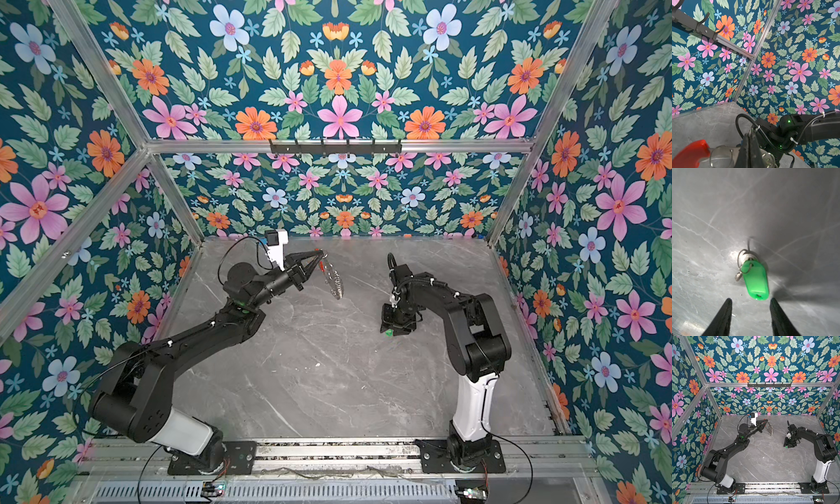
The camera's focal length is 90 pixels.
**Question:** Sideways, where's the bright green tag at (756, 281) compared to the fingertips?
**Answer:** 0.7 cm to the right.

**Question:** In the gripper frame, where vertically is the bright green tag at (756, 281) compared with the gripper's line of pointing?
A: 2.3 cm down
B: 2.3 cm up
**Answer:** B: 2.3 cm up

